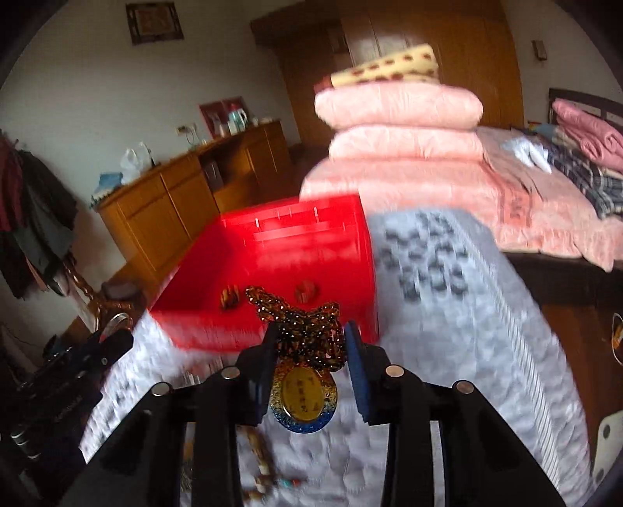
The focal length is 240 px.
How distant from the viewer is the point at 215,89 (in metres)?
2.071

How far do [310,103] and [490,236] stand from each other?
4.034 metres

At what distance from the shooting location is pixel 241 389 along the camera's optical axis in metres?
0.069

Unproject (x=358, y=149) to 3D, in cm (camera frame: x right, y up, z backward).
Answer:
(18.0, 45.0, -84.3)

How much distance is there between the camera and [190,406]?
6.1cm

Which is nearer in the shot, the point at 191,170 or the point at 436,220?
the point at 436,220

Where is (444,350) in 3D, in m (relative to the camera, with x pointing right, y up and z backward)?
(0.123, -0.079, -0.188)

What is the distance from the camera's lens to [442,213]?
0.370m

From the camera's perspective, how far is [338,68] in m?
2.677

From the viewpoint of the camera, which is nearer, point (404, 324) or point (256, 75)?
point (404, 324)

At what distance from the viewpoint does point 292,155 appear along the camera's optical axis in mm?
3507

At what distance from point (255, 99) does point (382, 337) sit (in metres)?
3.548

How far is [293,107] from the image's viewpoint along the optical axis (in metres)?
3.477

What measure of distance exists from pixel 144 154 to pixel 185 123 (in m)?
0.854

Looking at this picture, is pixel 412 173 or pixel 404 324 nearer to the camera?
pixel 404 324

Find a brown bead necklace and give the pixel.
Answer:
[308, 332]

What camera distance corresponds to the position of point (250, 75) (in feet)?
8.223

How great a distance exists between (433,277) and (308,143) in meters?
4.173
